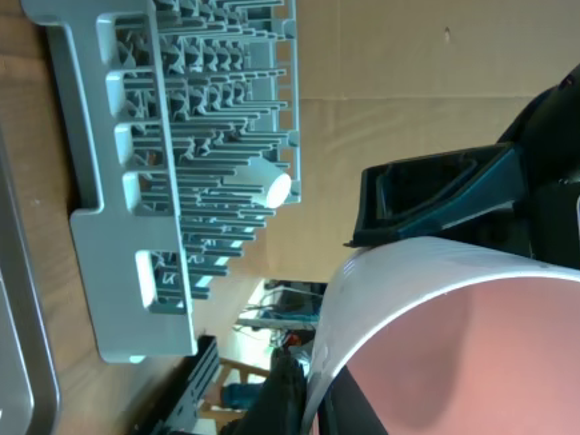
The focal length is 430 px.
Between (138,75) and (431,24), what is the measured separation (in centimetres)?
62.5

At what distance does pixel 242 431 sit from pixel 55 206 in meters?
0.36

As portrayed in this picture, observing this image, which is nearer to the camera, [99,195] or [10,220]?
[10,220]

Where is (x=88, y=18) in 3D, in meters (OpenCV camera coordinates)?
(-0.146, -0.145, 0.320)

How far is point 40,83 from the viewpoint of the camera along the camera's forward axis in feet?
1.14

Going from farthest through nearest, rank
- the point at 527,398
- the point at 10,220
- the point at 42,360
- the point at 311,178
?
the point at 311,178, the point at 42,360, the point at 10,220, the point at 527,398

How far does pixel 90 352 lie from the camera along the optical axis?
1.365 ft

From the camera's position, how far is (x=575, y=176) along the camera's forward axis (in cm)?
18.5

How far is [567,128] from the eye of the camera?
0.640ft

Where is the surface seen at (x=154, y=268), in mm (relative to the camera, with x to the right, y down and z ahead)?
(-123, 47, 397)

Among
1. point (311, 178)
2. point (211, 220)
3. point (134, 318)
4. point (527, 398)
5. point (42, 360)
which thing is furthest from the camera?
point (311, 178)

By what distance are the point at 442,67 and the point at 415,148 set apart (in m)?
0.16

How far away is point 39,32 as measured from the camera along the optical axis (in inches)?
13.49

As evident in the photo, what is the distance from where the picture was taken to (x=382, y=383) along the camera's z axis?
0.442 ft

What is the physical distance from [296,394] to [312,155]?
2.749 feet

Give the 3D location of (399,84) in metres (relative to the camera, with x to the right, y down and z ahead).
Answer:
(0.209, -0.253, 0.823)

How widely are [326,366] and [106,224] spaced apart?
344 millimetres

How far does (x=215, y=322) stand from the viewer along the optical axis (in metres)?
0.72

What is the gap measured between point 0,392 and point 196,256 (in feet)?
0.72

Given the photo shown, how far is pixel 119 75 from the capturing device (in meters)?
0.34

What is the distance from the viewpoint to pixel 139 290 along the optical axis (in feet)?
1.29

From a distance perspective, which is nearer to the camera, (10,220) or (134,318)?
(10,220)

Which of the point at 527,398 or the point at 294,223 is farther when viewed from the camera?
the point at 294,223
